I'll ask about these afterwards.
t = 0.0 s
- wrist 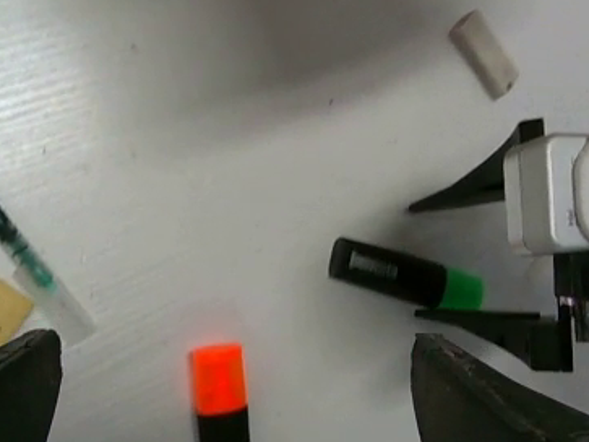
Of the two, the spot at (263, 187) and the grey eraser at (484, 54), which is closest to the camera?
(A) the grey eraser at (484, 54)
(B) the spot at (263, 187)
B
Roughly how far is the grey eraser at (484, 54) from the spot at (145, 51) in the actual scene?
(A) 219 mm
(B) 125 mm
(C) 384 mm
A
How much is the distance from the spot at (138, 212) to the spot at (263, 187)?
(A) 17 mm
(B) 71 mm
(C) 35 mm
B
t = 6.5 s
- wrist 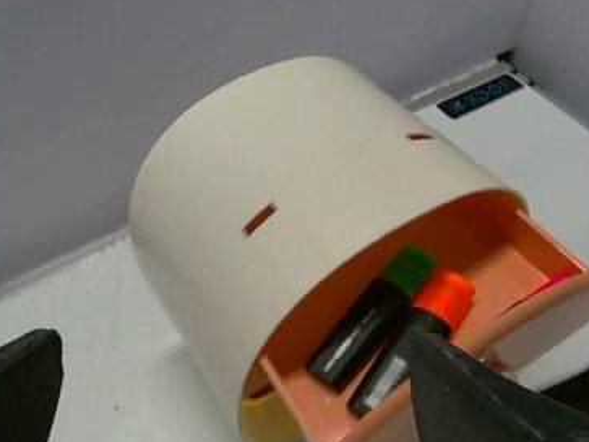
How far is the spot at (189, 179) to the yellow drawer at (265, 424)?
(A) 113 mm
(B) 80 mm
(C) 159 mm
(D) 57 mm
C
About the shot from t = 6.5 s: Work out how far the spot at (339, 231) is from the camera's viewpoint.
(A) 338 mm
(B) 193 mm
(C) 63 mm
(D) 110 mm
A
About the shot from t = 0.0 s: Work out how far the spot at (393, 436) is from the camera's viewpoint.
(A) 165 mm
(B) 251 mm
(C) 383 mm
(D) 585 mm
C
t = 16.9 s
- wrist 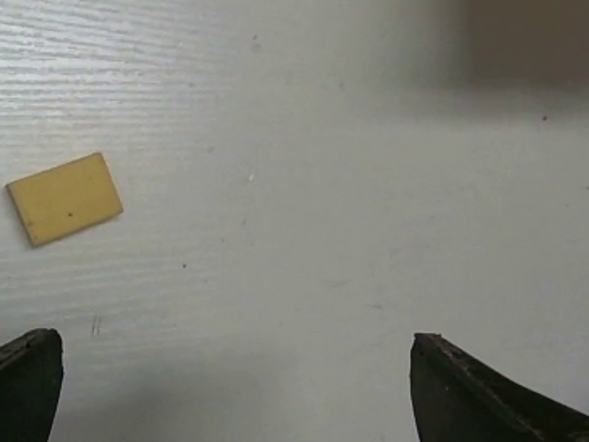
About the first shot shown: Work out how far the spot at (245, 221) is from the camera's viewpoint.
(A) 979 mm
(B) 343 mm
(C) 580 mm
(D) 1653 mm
B
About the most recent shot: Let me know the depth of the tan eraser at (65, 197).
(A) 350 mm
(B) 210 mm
B
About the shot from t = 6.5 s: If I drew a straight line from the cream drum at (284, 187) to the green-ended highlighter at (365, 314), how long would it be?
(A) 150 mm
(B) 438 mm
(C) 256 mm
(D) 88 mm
D
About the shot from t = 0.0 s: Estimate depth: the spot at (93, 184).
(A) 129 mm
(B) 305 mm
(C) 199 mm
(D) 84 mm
B
